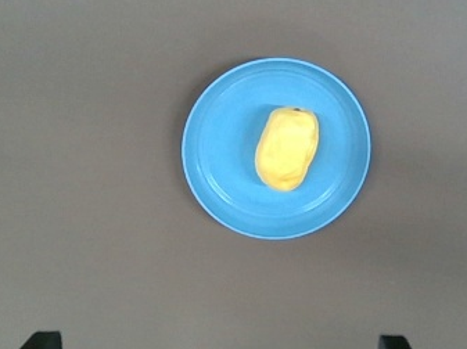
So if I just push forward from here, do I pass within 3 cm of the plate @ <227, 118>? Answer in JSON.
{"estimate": false}
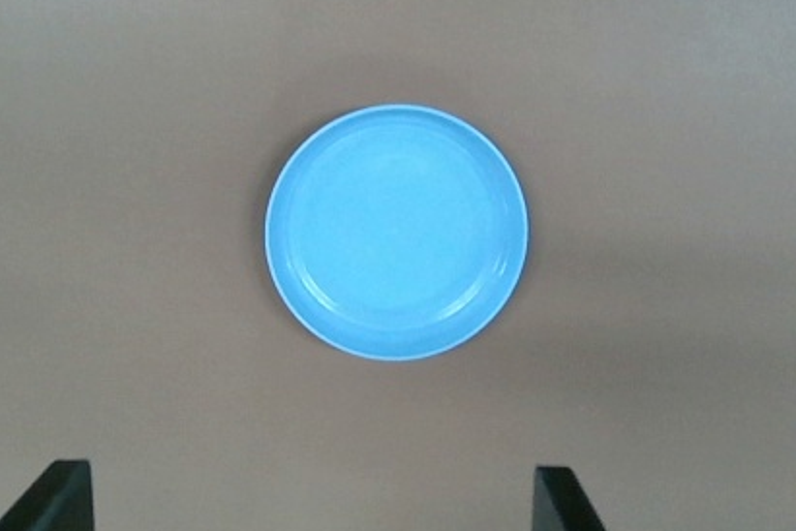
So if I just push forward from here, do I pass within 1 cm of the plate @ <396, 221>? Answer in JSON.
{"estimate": false}
